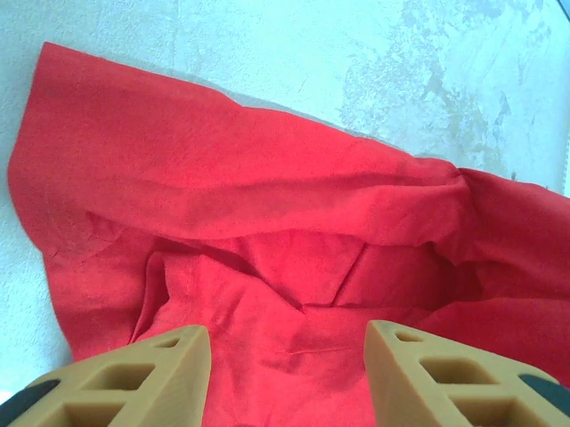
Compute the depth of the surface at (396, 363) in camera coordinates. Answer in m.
0.069 m.
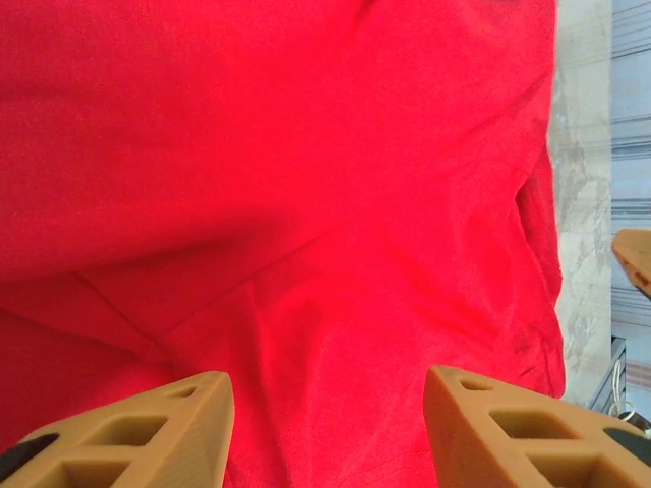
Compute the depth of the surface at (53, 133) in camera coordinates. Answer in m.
0.084 m.
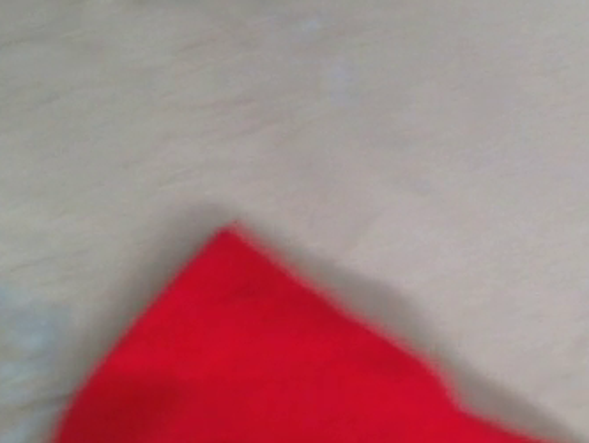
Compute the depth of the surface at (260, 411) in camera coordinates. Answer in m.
0.184 m.
